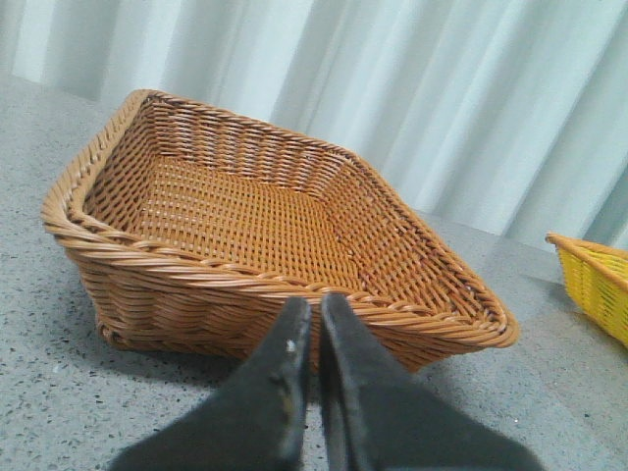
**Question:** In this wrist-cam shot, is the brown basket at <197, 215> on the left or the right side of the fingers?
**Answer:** Left!

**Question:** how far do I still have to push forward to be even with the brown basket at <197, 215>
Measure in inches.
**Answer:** Roughly 9.7 inches.

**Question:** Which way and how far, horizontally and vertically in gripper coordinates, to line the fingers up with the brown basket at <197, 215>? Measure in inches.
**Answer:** Left 3.3 inches, down 2.2 inches.

